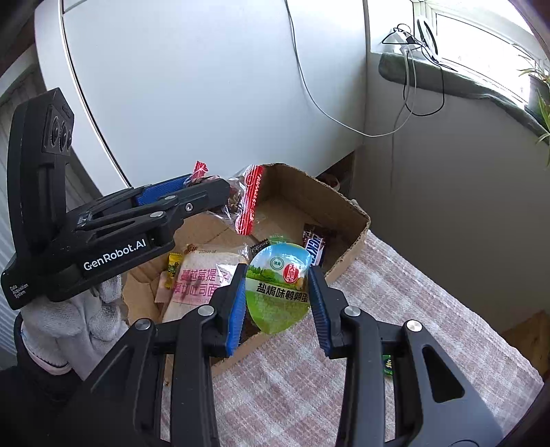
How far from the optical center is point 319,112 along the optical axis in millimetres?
430

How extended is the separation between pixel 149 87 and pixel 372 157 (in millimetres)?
632

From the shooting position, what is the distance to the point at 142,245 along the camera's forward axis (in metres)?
0.08

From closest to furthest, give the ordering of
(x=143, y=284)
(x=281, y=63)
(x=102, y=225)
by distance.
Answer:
(x=102, y=225) → (x=143, y=284) → (x=281, y=63)

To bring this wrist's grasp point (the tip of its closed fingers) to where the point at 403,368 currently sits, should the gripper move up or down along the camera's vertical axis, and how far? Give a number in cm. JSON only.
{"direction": "down", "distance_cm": 1.8}

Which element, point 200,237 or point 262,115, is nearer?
point 200,237

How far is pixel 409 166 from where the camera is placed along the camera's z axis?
0.52m

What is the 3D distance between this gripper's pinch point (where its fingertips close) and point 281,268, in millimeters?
21

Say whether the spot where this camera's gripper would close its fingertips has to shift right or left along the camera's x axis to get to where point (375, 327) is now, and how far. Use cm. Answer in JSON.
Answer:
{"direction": "right", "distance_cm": 3.6}

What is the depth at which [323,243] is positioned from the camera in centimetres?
23.6

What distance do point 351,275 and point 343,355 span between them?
6.96 inches

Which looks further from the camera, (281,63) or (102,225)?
(281,63)

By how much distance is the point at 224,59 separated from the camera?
0.24m

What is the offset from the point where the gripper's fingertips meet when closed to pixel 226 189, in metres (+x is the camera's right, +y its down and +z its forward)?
(-0.037, -0.056, 0.018)

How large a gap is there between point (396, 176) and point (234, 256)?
578mm

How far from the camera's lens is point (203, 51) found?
8.31 inches

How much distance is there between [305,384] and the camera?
15.8 cm

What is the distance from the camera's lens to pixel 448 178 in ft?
1.40

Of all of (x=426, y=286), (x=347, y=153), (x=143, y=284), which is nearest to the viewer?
(x=426, y=286)

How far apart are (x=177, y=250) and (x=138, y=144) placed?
155mm

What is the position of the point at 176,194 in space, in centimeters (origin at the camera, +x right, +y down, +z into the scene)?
(-6.2, -1.5, 12.1)

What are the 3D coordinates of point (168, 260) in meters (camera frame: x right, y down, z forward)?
(-0.146, 0.057, 0.257)

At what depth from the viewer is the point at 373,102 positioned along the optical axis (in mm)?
497

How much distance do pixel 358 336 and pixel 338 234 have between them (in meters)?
0.20

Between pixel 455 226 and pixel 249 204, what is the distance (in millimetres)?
637

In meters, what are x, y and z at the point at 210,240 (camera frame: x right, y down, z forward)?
(-0.093, 0.032, 0.287)
